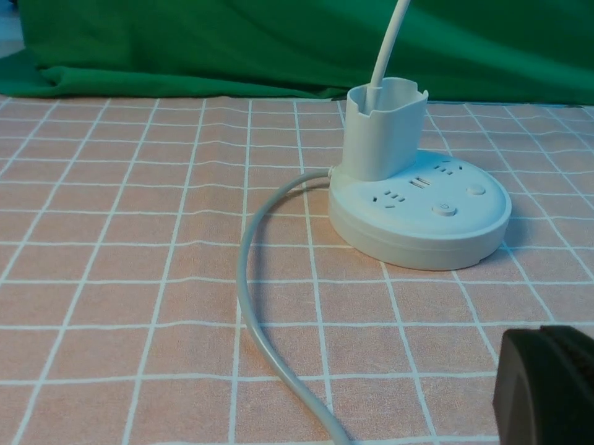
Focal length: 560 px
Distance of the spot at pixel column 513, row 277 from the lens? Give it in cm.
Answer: Somewhere near 36.8 cm.
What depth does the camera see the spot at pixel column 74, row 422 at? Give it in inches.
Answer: Estimated at 10.7 in.
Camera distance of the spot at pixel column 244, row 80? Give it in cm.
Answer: I'd estimate 62.0 cm.
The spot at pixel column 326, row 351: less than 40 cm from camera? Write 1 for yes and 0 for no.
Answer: 1
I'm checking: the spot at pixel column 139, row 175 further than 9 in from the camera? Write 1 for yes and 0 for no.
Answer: 1
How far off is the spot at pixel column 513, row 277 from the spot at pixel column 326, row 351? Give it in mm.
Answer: The distance is about 146 mm.
